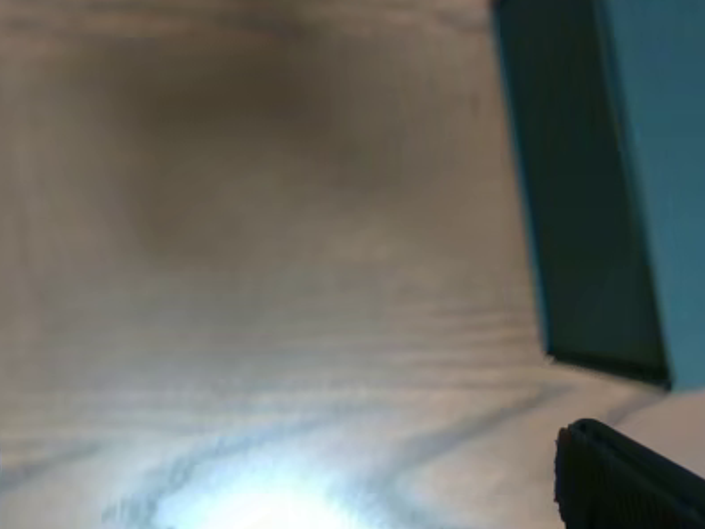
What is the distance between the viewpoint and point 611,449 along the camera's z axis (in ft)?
0.289

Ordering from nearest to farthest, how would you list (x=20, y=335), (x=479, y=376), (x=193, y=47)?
(x=20, y=335)
(x=193, y=47)
(x=479, y=376)

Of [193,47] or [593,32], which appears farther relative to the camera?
[193,47]

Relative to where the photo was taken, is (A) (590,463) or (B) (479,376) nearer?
(A) (590,463)

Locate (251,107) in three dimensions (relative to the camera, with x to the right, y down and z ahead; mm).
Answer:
(-49, -75, 271)

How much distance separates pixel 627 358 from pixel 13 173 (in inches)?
10.67

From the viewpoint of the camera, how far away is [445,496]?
28.4 centimetres

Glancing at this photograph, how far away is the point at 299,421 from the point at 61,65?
0.201 m

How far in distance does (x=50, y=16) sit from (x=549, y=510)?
1.099ft

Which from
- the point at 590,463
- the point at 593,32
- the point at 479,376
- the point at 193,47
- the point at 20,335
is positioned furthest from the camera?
the point at 479,376

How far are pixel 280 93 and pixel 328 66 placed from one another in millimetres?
27

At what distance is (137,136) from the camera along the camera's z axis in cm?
25.9

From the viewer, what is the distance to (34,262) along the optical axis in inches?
9.71

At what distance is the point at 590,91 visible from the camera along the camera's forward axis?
0.231m

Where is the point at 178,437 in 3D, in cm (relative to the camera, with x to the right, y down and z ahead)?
(-7.9, 7.9, 25.8)

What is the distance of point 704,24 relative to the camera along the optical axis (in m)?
0.225

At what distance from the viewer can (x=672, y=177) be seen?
219 millimetres

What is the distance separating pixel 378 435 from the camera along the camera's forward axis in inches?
10.96

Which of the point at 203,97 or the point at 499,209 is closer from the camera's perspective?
the point at 203,97

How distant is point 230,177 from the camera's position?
0.267 meters

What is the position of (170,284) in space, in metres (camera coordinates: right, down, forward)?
(-0.085, 0.009, 0.260)

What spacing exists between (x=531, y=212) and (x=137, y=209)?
18.9 centimetres

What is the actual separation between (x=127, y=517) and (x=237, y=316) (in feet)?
0.337
